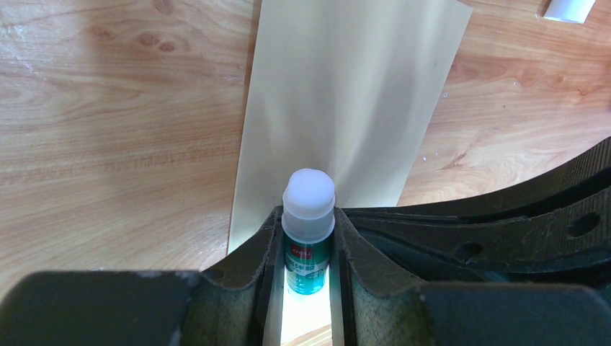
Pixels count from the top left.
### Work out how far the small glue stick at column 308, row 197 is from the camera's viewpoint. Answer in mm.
99

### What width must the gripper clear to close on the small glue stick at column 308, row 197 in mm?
17

